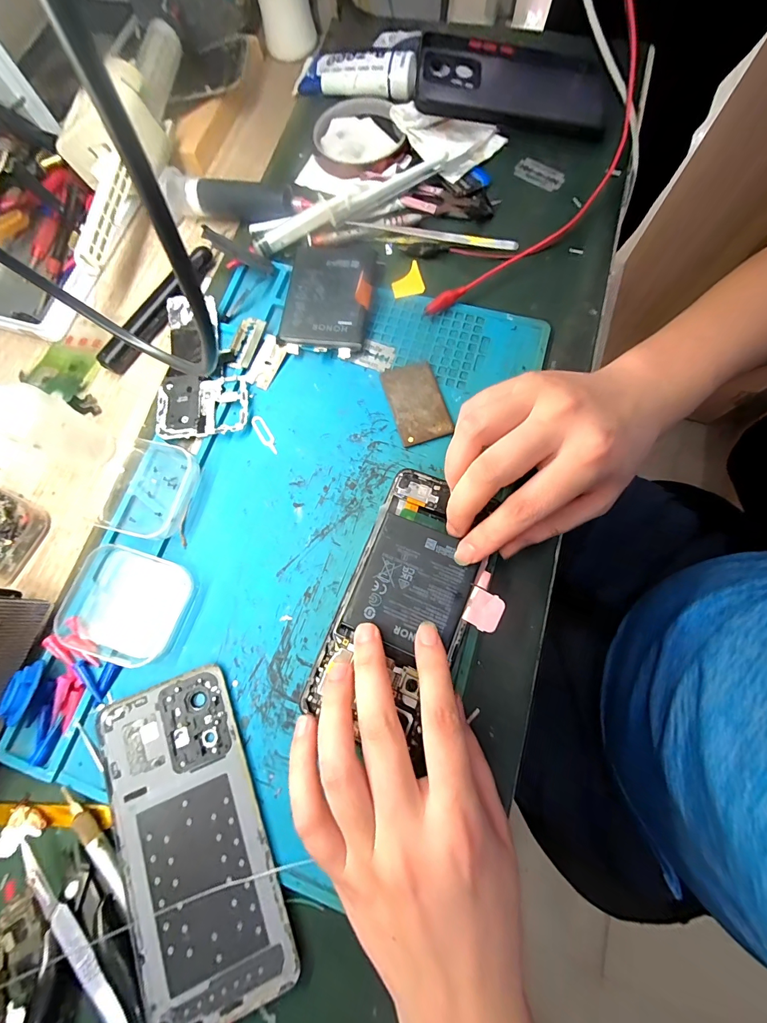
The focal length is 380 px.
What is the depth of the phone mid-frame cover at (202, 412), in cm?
26.9
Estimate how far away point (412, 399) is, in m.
0.26
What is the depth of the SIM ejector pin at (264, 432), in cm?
26.5
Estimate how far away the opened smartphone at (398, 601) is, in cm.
22.5
